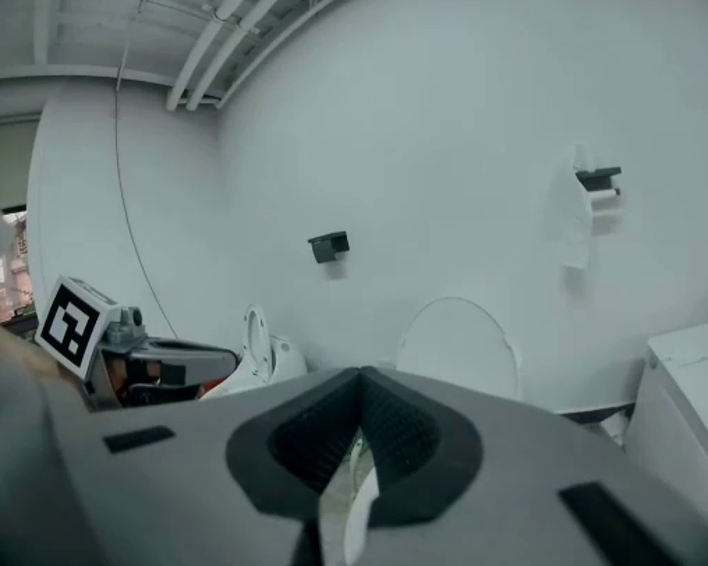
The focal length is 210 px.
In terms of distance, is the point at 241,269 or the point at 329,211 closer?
the point at 329,211

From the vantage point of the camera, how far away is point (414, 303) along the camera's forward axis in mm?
947

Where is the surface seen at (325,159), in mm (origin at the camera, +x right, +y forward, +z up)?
(-152, 984, 643)

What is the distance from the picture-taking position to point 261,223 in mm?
1400

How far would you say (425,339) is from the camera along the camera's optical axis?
0.61 metres

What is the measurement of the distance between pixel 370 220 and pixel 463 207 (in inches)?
16.46

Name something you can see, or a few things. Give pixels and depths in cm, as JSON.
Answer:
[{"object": "raised seat", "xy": [462, 347], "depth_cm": 54.4}]

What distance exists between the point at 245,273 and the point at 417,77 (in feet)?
5.85

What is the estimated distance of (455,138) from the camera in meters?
0.65

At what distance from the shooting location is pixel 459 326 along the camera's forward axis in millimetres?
547

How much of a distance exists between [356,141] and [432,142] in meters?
0.37

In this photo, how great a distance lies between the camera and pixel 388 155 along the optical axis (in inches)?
32.01

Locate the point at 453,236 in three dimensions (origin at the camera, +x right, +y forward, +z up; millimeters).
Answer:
(397, 774, 181)

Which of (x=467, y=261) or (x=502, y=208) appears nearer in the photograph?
(x=502, y=208)

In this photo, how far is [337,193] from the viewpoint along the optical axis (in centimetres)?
100.4

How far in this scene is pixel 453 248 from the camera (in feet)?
2.59

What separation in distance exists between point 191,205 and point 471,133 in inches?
75.57

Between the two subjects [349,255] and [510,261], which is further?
[349,255]
